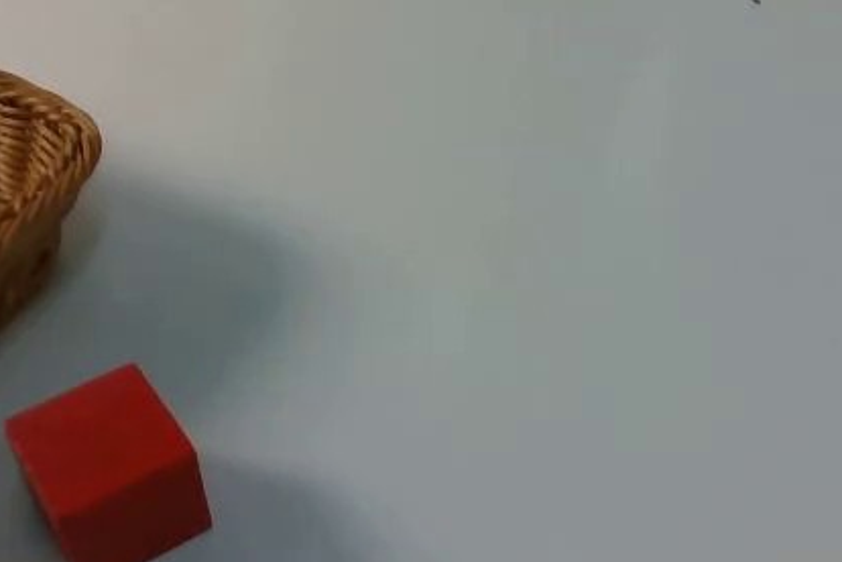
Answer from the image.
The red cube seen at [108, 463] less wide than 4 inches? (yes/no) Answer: Yes.
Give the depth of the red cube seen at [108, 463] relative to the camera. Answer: Depth: 0.414 metres.
